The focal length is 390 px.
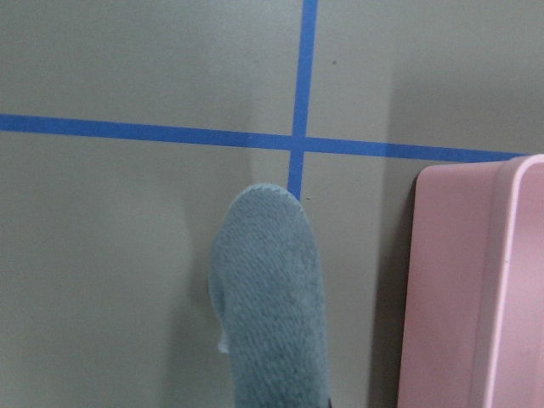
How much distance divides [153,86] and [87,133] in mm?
50

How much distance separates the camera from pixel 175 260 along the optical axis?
0.27 metres

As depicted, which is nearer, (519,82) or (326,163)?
(326,163)

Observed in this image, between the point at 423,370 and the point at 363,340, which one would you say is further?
the point at 363,340

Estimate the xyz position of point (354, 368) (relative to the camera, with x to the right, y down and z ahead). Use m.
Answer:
(0.064, 0.130, 0.307)

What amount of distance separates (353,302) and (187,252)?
0.13 metres

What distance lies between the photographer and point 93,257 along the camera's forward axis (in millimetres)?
258

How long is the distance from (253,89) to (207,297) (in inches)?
5.78

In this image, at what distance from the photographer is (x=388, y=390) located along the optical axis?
316mm

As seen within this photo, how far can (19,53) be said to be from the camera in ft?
0.77

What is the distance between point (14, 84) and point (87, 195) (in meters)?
0.08

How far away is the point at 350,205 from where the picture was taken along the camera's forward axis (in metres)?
0.29

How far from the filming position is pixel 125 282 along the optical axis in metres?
0.26

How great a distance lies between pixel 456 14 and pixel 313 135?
139mm

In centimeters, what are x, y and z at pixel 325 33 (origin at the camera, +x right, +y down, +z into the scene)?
(3.6, -11.6, 26.9)

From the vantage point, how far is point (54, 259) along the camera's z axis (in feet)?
0.83

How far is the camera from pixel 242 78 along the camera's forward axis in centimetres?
26.2

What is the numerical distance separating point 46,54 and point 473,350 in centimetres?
30.3

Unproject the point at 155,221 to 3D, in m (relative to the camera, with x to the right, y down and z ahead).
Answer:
(-0.079, 0.012, 0.263)

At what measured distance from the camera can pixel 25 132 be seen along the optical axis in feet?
0.79

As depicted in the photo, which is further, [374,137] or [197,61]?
[374,137]

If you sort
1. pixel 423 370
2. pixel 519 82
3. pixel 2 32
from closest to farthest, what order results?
pixel 2 32, pixel 423 370, pixel 519 82

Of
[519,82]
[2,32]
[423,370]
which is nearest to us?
[2,32]
